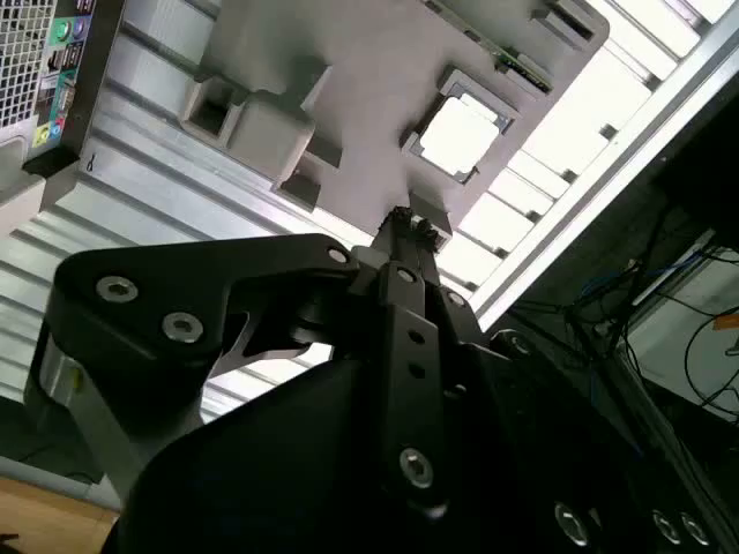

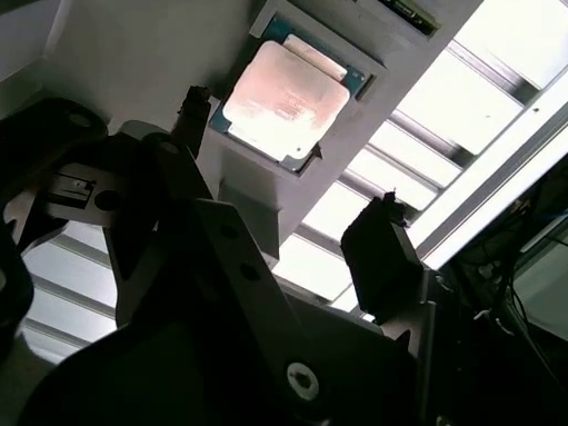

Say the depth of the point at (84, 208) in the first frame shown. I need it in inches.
~14.5 inches
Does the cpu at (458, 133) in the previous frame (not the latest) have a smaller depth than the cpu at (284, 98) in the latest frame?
no
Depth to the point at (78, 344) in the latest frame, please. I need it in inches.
~11.7 inches
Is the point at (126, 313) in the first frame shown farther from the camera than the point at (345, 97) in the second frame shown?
no
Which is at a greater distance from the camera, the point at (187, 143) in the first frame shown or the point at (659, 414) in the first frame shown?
the point at (659, 414) in the first frame shown
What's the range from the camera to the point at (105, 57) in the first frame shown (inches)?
~11.5 inches
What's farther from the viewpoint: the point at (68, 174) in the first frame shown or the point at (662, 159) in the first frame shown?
the point at (662, 159) in the first frame shown
